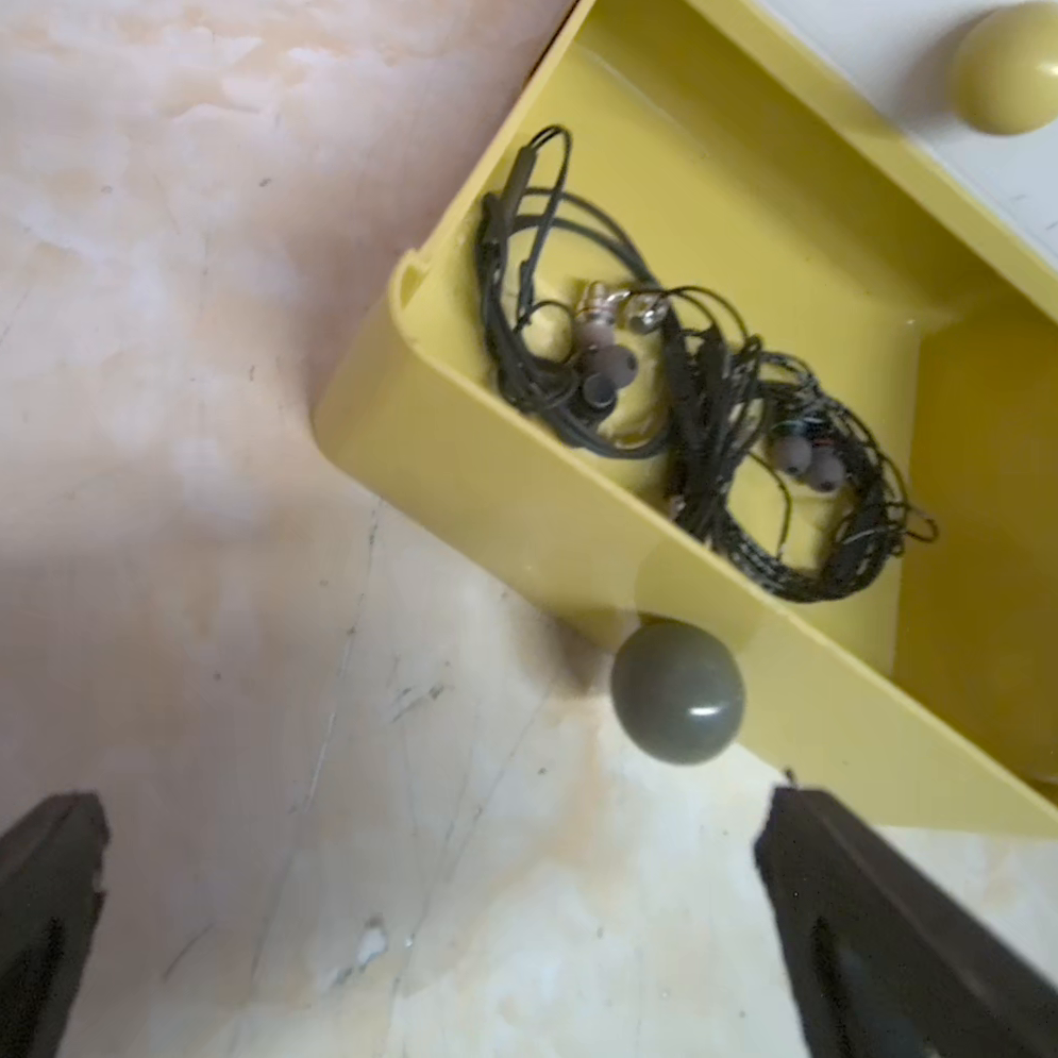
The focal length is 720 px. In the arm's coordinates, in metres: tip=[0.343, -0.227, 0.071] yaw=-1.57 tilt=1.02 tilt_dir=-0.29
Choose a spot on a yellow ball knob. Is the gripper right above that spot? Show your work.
Yellow ball knob: pixel (1027, 52)
Going straight down, the gripper lands at: (304, 829)
Error right in the picture ≈ 0.128 m
Error up in the picture ≈ 0.151 m
Picture right, in the arm's axes = (cos(yaw), sin(yaw)) = (cos(-1.57), sin(-1.57)) = (0.001, -1.000)
Picture up, in the arm's axes = (-sin(yaw), cos(yaw)) = (1.000, 0.001)
Move = error right * picture right + error up * picture up = 0.128 * (0.001, -1.000) + 0.151 * (1.000, 0.001) = (0.151, -0.128) m
Goal = tip + move = (0.343, -0.227) + (0.151, -0.128) = (0.494, -0.355) m
Length of the move = sqrt(0.151^2 + (-0.128)^2) = 0.198 m
Lined up (within 0.02 m)? 0.198 >= 0.02, so no
